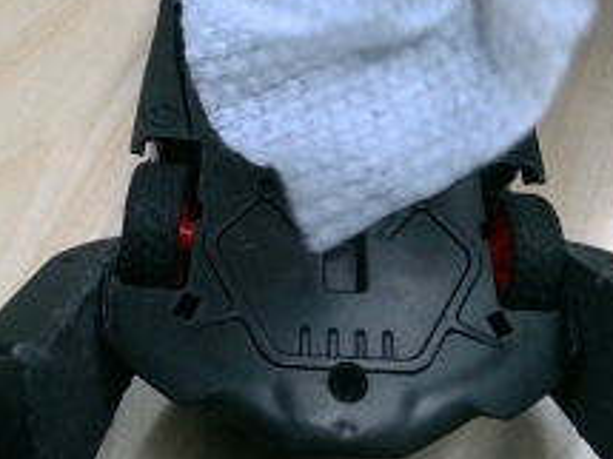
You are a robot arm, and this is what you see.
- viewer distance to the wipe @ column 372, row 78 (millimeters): 88
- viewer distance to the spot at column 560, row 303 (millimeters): 85
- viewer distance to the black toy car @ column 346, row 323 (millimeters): 77
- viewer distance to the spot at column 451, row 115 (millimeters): 91
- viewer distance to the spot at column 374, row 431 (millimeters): 71
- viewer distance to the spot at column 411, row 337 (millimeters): 77
